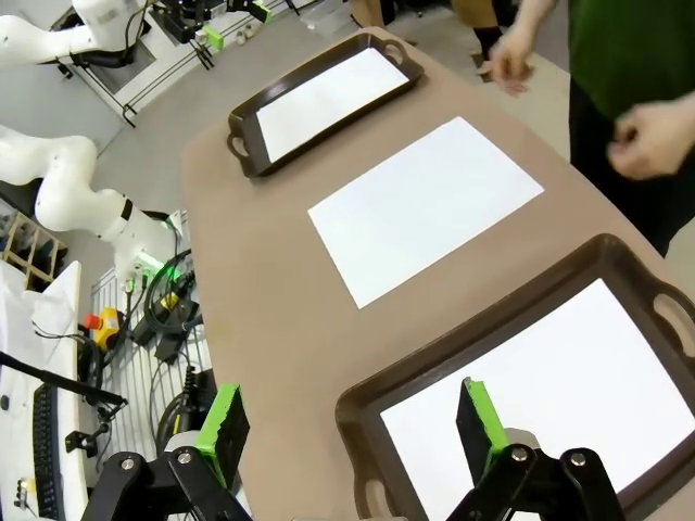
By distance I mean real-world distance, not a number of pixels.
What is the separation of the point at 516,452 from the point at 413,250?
1.387 feet

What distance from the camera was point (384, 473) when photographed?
15.30 inches

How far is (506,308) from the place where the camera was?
40.7cm

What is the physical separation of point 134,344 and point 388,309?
69.4 centimetres

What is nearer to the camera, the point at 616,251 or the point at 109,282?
the point at 616,251

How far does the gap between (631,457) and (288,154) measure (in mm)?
685

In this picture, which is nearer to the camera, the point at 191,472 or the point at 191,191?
the point at 191,472

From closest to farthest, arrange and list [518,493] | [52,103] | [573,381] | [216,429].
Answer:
[518,493] → [216,429] → [573,381] → [52,103]

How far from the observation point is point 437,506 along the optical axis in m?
0.350

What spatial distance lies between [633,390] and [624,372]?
0.072 ft

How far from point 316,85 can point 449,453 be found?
763 mm

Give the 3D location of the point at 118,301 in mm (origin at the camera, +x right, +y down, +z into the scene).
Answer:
(-620, 76, 929)

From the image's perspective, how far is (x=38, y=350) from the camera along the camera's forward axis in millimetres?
861

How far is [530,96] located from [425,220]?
5.397ft

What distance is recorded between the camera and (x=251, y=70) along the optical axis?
322.2cm

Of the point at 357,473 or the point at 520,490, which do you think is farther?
the point at 357,473

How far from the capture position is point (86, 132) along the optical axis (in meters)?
3.728

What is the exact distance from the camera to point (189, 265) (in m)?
0.884

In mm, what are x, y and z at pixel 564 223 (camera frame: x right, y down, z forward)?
(273, -63, 446)

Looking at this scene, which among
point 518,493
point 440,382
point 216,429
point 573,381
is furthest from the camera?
point 440,382

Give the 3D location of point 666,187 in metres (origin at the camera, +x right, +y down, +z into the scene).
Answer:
(0.570, -0.154, 0.528)

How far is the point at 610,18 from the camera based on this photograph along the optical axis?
38.2 centimetres

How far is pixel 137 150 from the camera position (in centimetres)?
343.3
